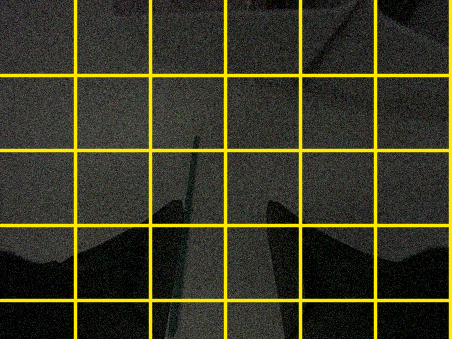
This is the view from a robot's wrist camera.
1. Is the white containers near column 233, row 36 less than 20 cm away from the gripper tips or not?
yes
